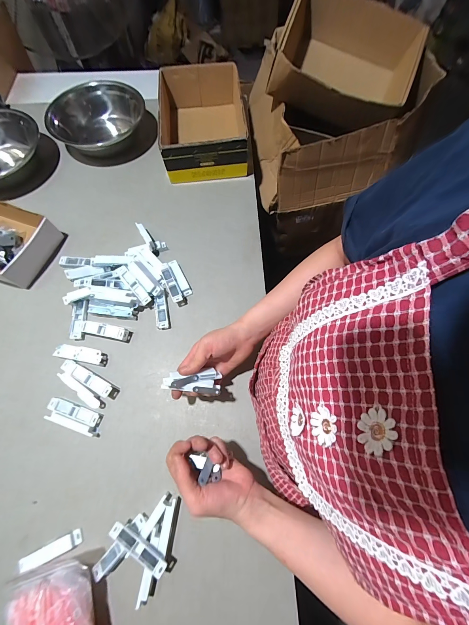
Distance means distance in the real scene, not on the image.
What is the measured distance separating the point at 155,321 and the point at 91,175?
46.0 cm

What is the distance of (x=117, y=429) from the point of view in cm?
46.6

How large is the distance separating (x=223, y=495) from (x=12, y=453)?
0.398 meters

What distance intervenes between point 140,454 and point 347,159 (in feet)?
2.543

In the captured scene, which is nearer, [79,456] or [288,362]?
[288,362]

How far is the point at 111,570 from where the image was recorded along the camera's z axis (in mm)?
388

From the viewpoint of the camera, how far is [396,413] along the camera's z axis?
16.1 cm

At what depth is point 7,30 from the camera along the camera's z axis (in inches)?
35.82

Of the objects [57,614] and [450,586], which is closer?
[450,586]

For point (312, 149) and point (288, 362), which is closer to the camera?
point (288, 362)

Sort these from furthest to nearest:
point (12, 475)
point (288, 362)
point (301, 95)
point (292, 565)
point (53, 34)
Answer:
point (53, 34), point (301, 95), point (12, 475), point (292, 565), point (288, 362)

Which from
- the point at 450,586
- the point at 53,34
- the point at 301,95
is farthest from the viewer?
the point at 53,34

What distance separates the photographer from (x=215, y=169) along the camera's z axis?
64.0 centimetres

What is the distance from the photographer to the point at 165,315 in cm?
53.6

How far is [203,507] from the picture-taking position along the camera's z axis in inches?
12.45

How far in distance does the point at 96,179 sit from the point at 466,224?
0.777 m

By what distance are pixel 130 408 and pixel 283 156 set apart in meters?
0.622

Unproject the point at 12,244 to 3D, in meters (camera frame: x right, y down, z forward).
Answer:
(-0.500, -0.153, 0.583)

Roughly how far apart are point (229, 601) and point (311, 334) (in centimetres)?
44.8

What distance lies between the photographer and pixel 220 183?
673 mm

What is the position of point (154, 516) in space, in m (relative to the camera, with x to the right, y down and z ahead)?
(-0.126, 0.320, 0.405)

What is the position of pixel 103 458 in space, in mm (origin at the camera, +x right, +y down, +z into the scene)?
(-229, 253, 449)

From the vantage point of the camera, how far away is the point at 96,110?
0.724 metres
